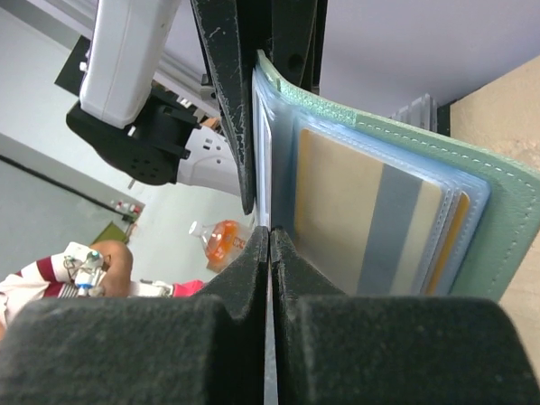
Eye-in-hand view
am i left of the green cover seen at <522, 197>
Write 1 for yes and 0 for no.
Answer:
1
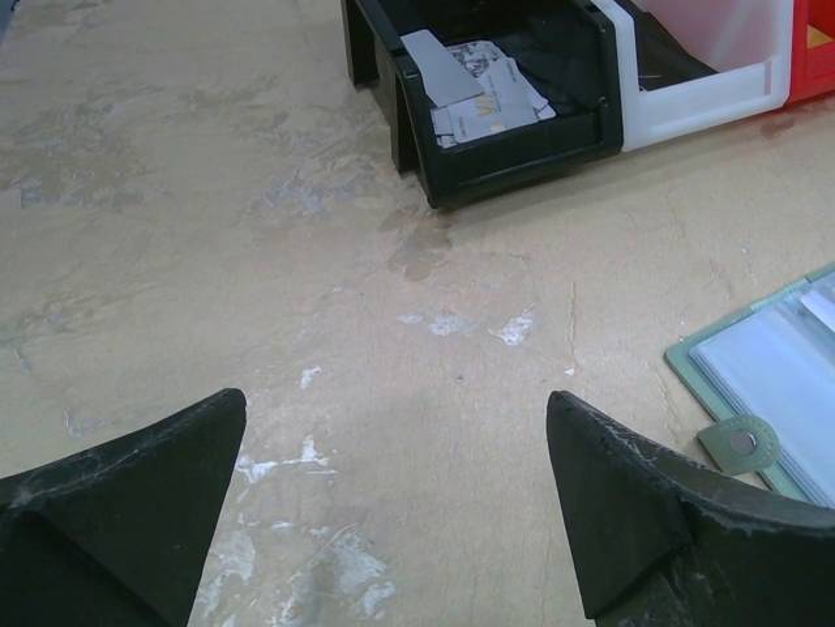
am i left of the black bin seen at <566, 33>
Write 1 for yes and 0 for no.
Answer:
1
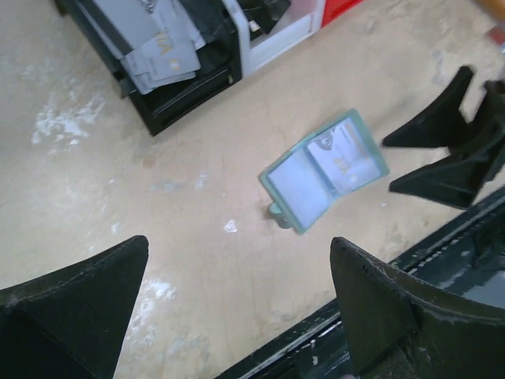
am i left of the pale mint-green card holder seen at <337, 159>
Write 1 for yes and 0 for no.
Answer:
1
